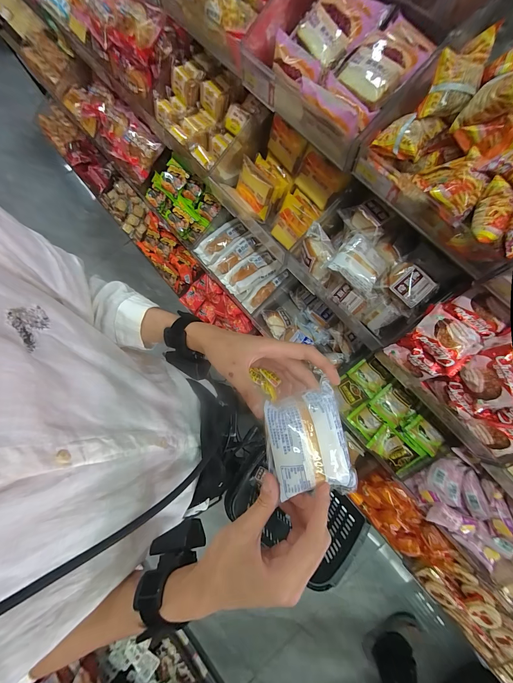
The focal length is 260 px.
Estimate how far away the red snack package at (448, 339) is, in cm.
46.7
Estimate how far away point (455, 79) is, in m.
0.369
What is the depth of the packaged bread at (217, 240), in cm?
84.6
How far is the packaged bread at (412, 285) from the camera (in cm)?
54.1
